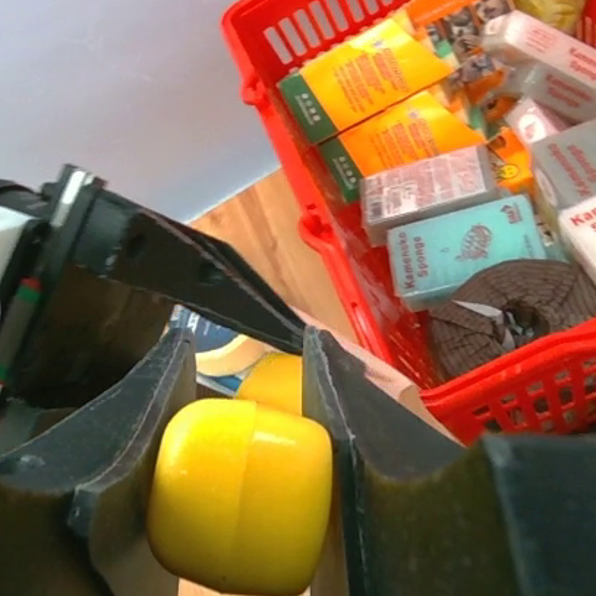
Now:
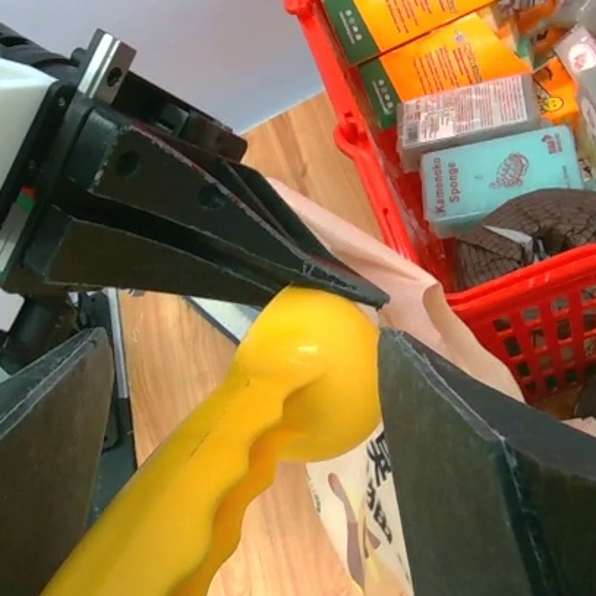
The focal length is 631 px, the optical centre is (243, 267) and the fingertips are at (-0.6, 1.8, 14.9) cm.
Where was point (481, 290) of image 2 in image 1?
[455, 385]
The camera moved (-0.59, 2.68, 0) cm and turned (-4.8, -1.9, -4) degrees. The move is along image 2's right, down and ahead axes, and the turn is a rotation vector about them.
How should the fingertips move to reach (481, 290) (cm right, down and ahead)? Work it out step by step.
Same point in image 1: (455, 385)
Lens distortion: small
With the camera's turn undone = (455, 385) rotated by (4.8, 1.9, 4) degrees = (469, 347)
Shift in y = 347 - 290 = 57 px
Pixels from centre = 347 - 267 = 80 px
Depth = (focal length × move down - pixels from centre × move ahead) / shift = (631 × 2.68 - 80 × 0) / 57 = (1691.08 - 0) / 57 = 1691.08 / 57 = 29.7 cm
Right of the camera = (x - centre x) × depth / focal length = (481 - 243) × 29.7 / 631 = 11.2 cm
Down from the camera = (y - centre y) × depth / focal length = (290 - 267) × 29.7 / 631 = 1.1 cm
Offset = (right, down, depth) - fingertips = (11.2, 1.1, 29.7) - (-0.6, 1.8, 14.9) = (11.8, -0.7, 14.8) cm
Between the fingers? no
